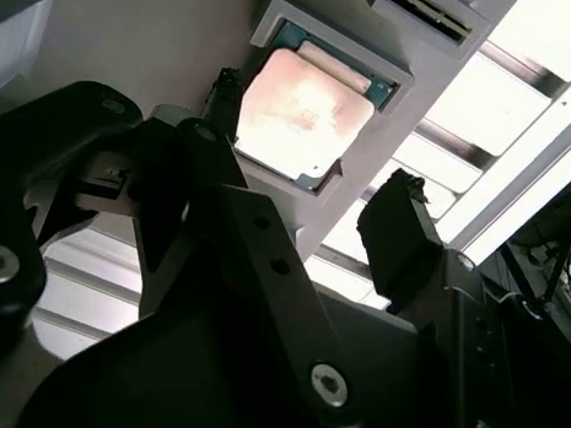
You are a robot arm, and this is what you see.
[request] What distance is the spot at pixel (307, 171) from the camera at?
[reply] 19.0 cm from the camera.
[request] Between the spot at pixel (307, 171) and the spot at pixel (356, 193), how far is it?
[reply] About 3.3 cm.
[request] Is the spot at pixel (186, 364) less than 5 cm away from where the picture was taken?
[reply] No.
